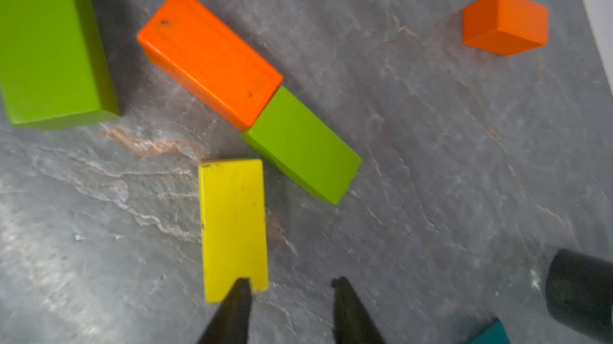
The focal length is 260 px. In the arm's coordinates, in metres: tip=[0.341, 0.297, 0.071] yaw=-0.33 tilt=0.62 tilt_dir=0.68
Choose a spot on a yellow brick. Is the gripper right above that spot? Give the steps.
Yellow brick: pixel (233, 227)
Where the gripper would land: (265, 264)
Gap right in the image ≈ -0.015 m
Gap up in the image ≈ 0.017 m
Image right, in the arm's axes = (cos(yaw), sin(yaw)) = (cos(-0.33), sin(-0.33)) = (0.946, -0.324)
Image up, in the arm's axes = (-sin(yaw), cos(yaw)) = (0.324, 0.946)
Move = gap right × image right + gap up × image up = -0.015 × (0.946, -0.324) + 0.017 × (0.324, 0.946) = (-0.009, 0.021) m
Target = tip + move = (0.341, 0.297) + (-0.009, 0.021) = (0.332, 0.318) m
Distance to move = √((-0.009)² + 0.021²) = 0.023 m
Lined up (within 0.02 m)? 0.023 ≥ 0.02, so no
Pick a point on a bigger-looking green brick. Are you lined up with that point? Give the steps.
Bigger-looking green brick: pixel (37, 32)
Where the gripper would land: (265, 264)
Gap right in the image ≈ -0.090 m
Gap up in the image ≈ 0.090 m
Image right, in the arm's axes = (cos(yaw), sin(yaw)) = (cos(-0.33), sin(-0.33)) = (0.946, -0.324)
Image up, in the arm's axes = (-sin(yaw), cos(yaw)) = (0.324, 0.946)
Move = gap right × image right + gap up × image up = -0.090 × (0.946, -0.324) + 0.090 × (0.324, 0.946) = (-0.056, 0.114) m
Target = tip + move = (0.341, 0.297) + (-0.056, 0.114) = (0.285, 0.411) m
Distance to move = √((-0.056)² + 0.114²) = 0.127 m
Lined up (within 0.02 m)? 0.127 ≥ 0.02, so no
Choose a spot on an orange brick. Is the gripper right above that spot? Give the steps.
Orange brick: pixel (209, 55)
Where the gripper would land: (265, 264)
Gap right in the image ≈ -0.028 m
Gap up in the image ≈ 0.091 m
Image right, in the arm's axes = (cos(yaw), sin(yaw)) = (cos(-0.33), sin(-0.33)) = (0.946, -0.324)
Image up, in the arm's axes = (-sin(yaw), cos(yaw)) = (0.324, 0.946)
Move = gap right × image right + gap up × image up = -0.028 × (0.946, -0.324) + 0.091 × (0.324, 0.946) = (0.003, 0.095) m
Target = tip + move = (0.341, 0.297) + (0.003, 0.095) = (0.344, 0.392) m
Distance to move = √(0.003² + 0.095²) = 0.095 m
Lined up (within 0.02 m)? 0.095 ≥ 0.02, so no
